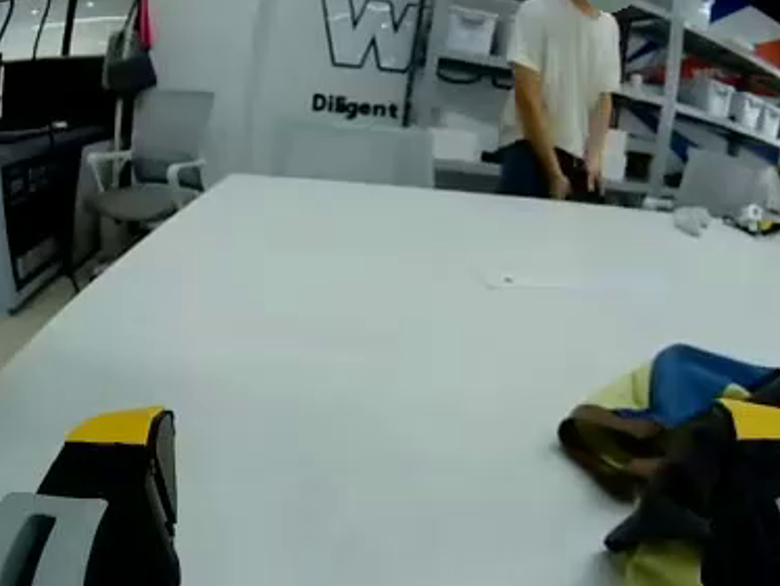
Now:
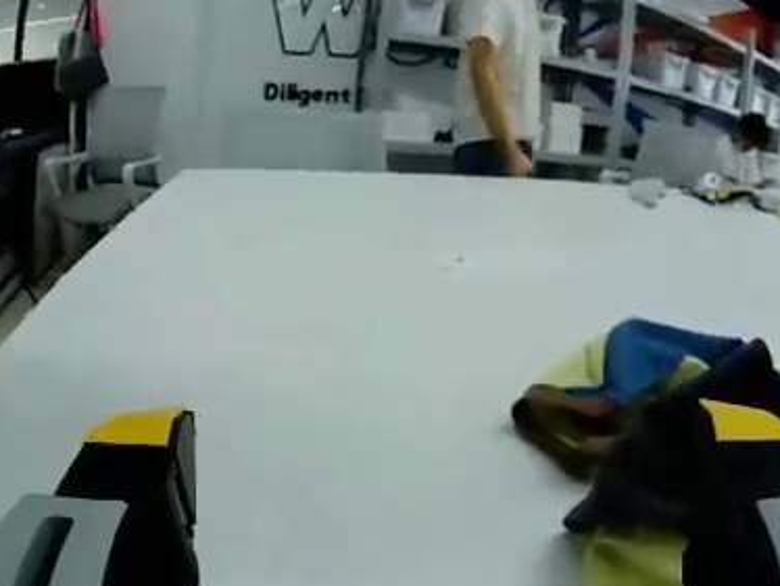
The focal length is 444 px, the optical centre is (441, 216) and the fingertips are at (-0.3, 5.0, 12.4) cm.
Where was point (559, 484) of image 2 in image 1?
[602, 505]
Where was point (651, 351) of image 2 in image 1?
[696, 377]
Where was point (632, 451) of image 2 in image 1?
[677, 473]
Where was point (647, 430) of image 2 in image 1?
[692, 454]
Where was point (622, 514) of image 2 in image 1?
[664, 533]
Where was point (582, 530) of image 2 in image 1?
[623, 549]
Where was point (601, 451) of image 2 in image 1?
[646, 474]
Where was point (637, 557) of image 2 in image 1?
[677, 577]
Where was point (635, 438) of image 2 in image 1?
[680, 462]
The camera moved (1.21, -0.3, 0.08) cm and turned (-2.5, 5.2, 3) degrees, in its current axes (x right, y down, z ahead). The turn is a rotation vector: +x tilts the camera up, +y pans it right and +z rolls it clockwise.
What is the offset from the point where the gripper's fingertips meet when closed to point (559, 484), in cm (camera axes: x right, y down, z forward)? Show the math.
Match in image 1: (602, 505)
Lens distortion: too large to triangulate
Depth by eye ≈ 21.5 cm
Right of the camera ≈ 6.8 cm
Down from the camera ≈ 15.4 cm
From the fingertips = (right, down, depth) − fingertips = (6.8, 15.4, 21.5) − (-0.3, 5.0, 12.4) = (7.1, 10.4, 9.1) cm
Between the fingers? no
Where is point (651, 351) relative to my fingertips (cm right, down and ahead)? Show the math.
Match in image 1: (696, 377)
Lens distortion: too large to triangulate
Depth by eye ≈ 29.2 cm
Right of the camera ≈ 15.6 cm
Down from the camera ≈ 10.0 cm
From the fingertips = (right, down, depth) − fingertips = (15.6, 10.0, 29.2) − (-0.3, 5.0, 12.4) = (15.9, 5.0, 16.8) cm
Between the fingers? no
